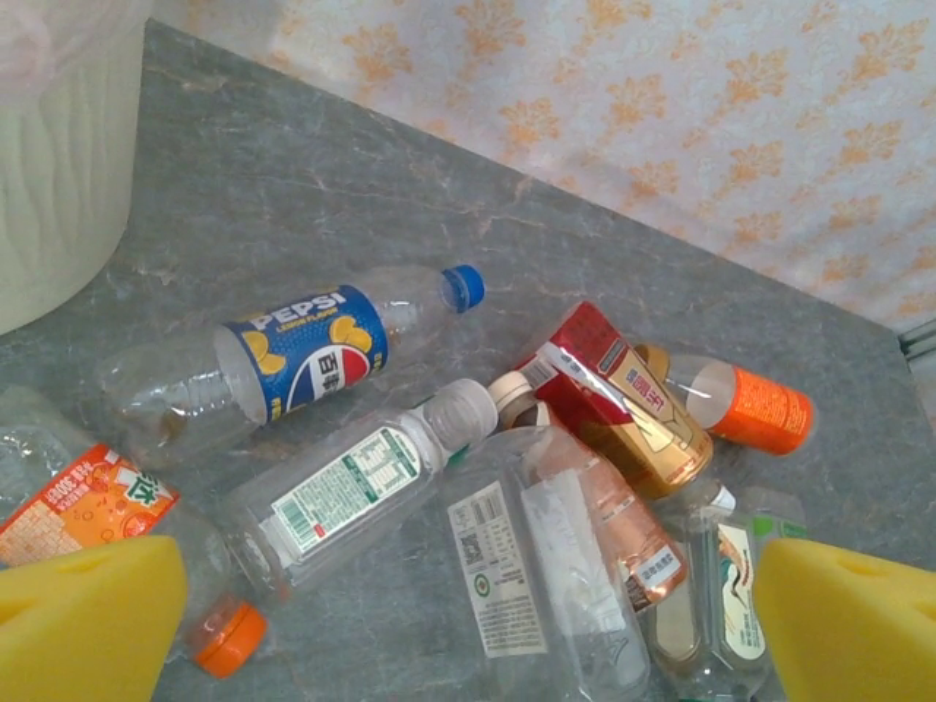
Is the orange-label bottle near (103,500) lost if only the right half of the frame is kept?
Yes.
If the image were rotated by four quarter turns, would the orange-label bottle near (103,500) sit on the right or left?
Left.
